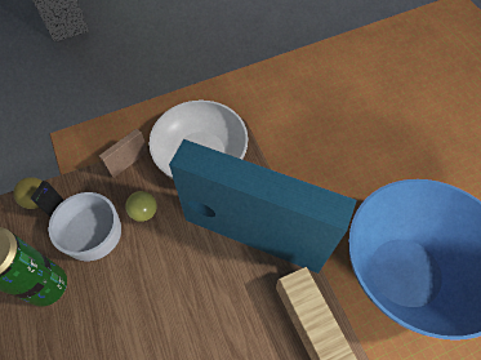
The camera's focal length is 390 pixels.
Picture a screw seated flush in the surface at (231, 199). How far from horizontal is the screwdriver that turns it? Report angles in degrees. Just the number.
0

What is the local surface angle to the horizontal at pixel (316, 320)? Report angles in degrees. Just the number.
0

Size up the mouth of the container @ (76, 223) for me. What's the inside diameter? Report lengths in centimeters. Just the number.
7.7

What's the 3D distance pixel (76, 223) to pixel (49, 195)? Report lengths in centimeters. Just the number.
5.3

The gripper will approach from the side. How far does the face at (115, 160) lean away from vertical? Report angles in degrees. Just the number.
1

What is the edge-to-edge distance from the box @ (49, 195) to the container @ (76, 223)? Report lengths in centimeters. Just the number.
1.1

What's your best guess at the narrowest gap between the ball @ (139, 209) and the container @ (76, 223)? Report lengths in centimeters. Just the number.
1.2

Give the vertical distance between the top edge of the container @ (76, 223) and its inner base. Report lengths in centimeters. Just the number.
3.3

